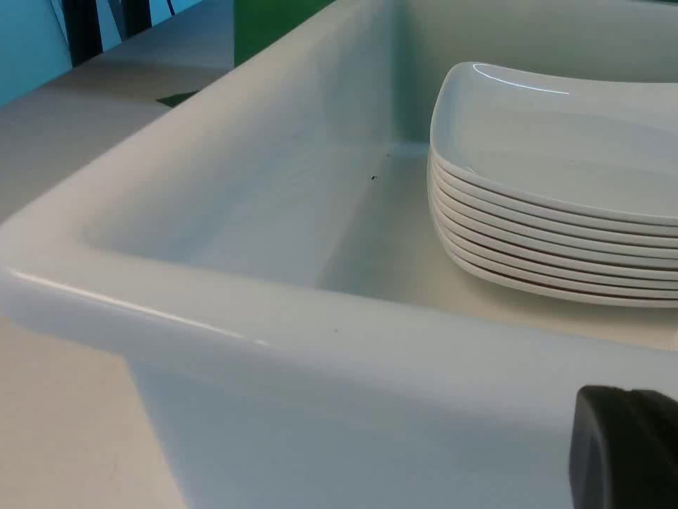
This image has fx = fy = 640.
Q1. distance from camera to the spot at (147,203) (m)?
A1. 0.234 metres

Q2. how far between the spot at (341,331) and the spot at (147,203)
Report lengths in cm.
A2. 10.9 centimetres

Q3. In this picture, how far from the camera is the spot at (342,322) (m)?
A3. 0.161 metres

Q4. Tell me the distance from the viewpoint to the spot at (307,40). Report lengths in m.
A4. 0.393 metres

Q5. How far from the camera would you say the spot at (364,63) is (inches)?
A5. 18.9 inches

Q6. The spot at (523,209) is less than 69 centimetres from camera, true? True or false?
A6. true

